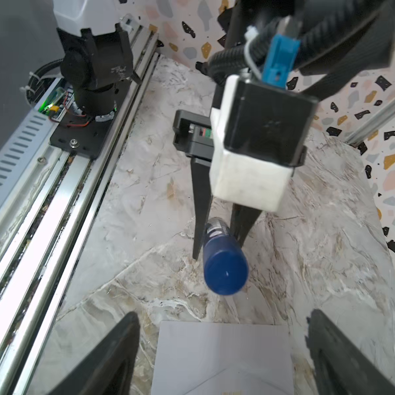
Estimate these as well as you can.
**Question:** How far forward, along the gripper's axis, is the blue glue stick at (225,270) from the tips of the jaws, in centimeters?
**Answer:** 2.7

